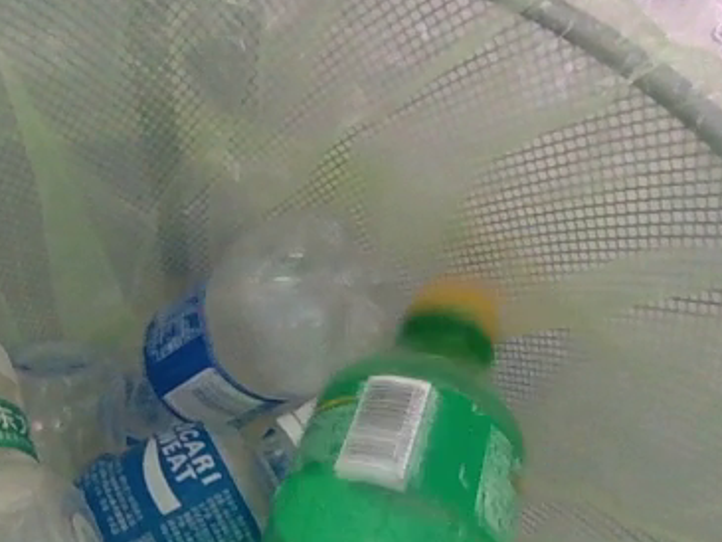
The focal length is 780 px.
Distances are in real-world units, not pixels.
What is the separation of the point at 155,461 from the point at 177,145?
0.10 m

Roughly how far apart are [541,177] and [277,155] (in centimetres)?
8.5

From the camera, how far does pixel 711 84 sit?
0.590 feet

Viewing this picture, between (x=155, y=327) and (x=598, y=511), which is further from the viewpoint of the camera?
(x=155, y=327)

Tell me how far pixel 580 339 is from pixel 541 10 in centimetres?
8.9

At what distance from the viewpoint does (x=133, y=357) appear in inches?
11.83

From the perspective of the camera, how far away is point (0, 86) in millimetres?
201

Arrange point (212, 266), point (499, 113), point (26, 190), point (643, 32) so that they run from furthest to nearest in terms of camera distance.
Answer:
point (212, 266) > point (26, 190) > point (499, 113) > point (643, 32)

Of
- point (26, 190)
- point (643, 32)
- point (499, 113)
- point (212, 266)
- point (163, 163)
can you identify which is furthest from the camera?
point (212, 266)

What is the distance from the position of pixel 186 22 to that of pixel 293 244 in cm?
8.3

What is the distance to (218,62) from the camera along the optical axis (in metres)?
0.22

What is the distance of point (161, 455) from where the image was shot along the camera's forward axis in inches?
9.12

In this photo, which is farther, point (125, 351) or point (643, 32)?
point (125, 351)

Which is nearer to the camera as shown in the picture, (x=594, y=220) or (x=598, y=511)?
(x=594, y=220)

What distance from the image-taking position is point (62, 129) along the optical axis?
0.735 ft

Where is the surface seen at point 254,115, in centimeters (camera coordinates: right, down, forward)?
(-3.3, -4.8, 24.0)

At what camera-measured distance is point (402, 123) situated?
0.23 metres

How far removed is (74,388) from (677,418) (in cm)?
20.4

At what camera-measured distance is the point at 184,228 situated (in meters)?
0.28

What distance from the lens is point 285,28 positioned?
215 mm

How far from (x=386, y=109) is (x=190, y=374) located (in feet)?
0.38

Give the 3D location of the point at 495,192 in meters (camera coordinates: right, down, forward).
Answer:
(0.038, -0.022, 0.223)

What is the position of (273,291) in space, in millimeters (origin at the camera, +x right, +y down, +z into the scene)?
(-30, 7, 263)
